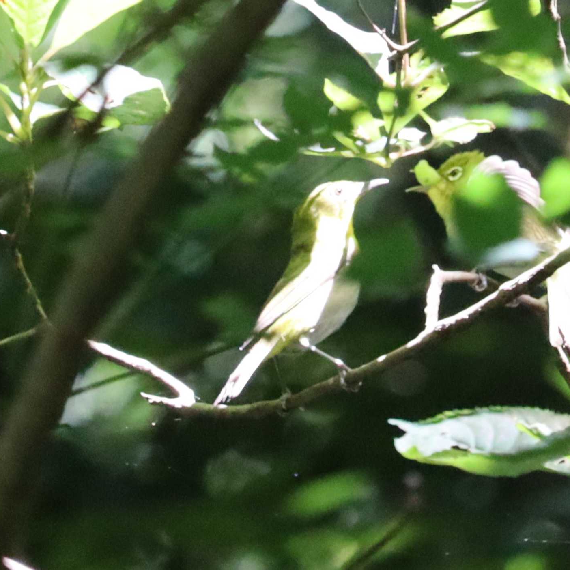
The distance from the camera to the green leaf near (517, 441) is 45.8 centimeters.
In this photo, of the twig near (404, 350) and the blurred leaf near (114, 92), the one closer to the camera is the blurred leaf.
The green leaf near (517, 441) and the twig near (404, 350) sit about 15.5 centimeters from each other.
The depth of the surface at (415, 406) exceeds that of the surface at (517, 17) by 53.4 centimeters.
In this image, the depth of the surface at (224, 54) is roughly 34.4 centimeters.
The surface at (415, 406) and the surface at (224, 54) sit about 55.7 centimeters from each other.
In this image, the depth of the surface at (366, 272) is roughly 32.3 centimeters.
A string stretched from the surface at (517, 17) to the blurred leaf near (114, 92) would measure 19.6 centimeters.
